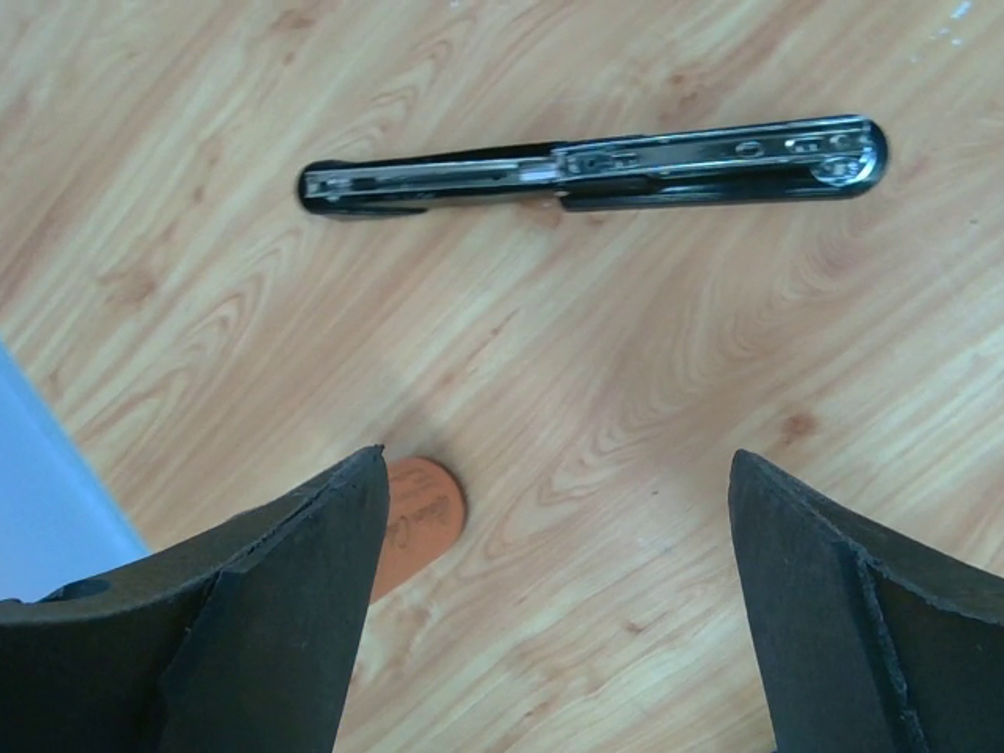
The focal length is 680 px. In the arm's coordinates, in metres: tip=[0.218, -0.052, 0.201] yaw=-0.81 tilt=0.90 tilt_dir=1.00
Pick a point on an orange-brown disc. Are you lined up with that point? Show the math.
Orange-brown disc: at (419, 518)
Where the gripper would land, going straight down: (668, 410)
Gap right in the picture ≈ -0.104 m
Gap up in the picture ≈ -0.049 m
Picture right, in the arm's axes = (cos(yaw), sin(yaw)) = (cos(-0.81), sin(-0.81)) = (0.689, -0.724)
Picture up, in the arm's axes = (-sin(yaw), cos(yaw)) = (0.724, 0.689)
Move = gap right * picture right + gap up * picture up = -0.104 * (0.689, -0.724) + (-0.049) * (0.724, 0.689) = (-0.107, 0.042) m
New position = tip + move = (0.218, -0.052) + (-0.107, 0.042) = (0.111, -0.010) m
Length of the move = sqrt((-0.107)^2 + 0.042^2) = 0.115 m
Lined up (within 0.02 m)? 0.115 >= 0.02, so no
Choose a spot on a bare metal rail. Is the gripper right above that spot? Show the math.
Bare metal rail: at (593, 163)
Where the gripper would land, going straight down: (668, 410)
Gap right in the picture ≈ -0.032 m
Gap up in the picture ≈ 0.115 m
Picture right, in the arm's axes = (cos(yaw), sin(yaw)) = (cos(-0.81), sin(-0.81)) = (0.689, -0.724)
Picture up, in the arm's axes = (-sin(yaw), cos(yaw)) = (0.724, 0.689)
Move = gap right * picture right + gap up * picture up = -0.032 * (0.689, -0.724) + 0.115 * (0.724, 0.689) = (0.061, 0.102) m
New position = tip + move = (0.218, -0.052) + (0.061, 0.102) = (0.279, 0.050) m
Length of the move = sqrt(0.061^2 + 0.102^2) = 0.119 m
Lined up (within 0.02 m)? 0.119 >= 0.02, so no
